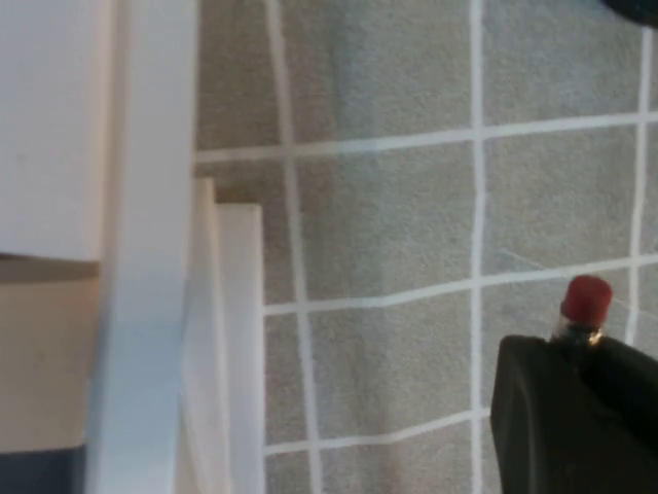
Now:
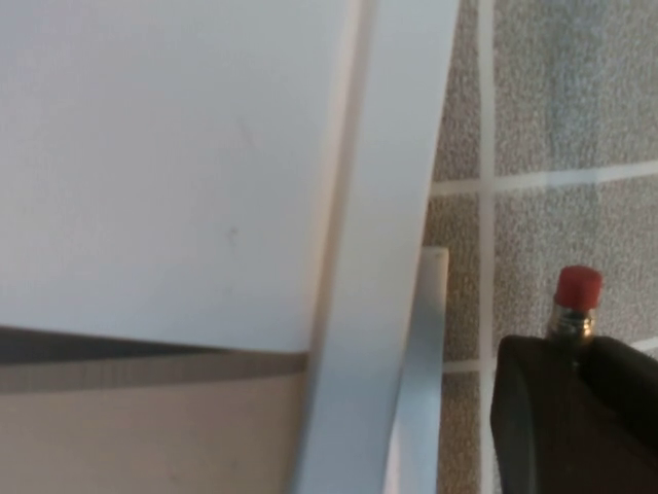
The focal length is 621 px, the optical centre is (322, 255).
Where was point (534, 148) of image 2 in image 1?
[324, 123]
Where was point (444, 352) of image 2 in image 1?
[265, 294]
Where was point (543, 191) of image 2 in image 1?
[335, 158]
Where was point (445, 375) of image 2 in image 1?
[268, 316]
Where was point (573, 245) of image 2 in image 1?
[362, 203]
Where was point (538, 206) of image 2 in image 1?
[332, 170]
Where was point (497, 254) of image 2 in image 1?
[302, 211]
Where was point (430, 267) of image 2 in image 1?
[245, 221]
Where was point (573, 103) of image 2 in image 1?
[351, 84]
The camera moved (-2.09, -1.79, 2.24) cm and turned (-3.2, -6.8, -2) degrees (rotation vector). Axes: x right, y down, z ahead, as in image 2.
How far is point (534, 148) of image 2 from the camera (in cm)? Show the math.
Match in image 1: (324, 123)
Lens distortion: small
With the camera's turn undone = (324, 123) rotated by (3.2, 6.8, 2) degrees = (404, 86)
Shift in x = 404 - 534 = -130 px
Pixels from centre = 404 - 322 = 82 px
Depth = (focal length · move right - pixels from centre · move ahead) / shift = (621 · (-2.09) - 82 · 2.24) / (-130) = (-1297.89 - 183.68) / (-130) = -1481.57 / (-130) = 11.4 cm
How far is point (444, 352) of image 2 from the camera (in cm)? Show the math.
Match in image 1: (265, 294)
Lens distortion: small
With the camera's turn undone = (265, 294) rotated by (3.2, 6.8, 2) degrees = (338, 258)
Shift in x = 338 - 444 = -106 px
Pixels from centre = 338 - 322 = 16 px
Depth = (focal length · move right - pixels from centre · move ahead) / shift = (621 · (-2.09) - 16 · 2.24) / (-106) = (-1297.89 - 35.84) / (-106) = -1333.73 / (-106) = 12.6 cm
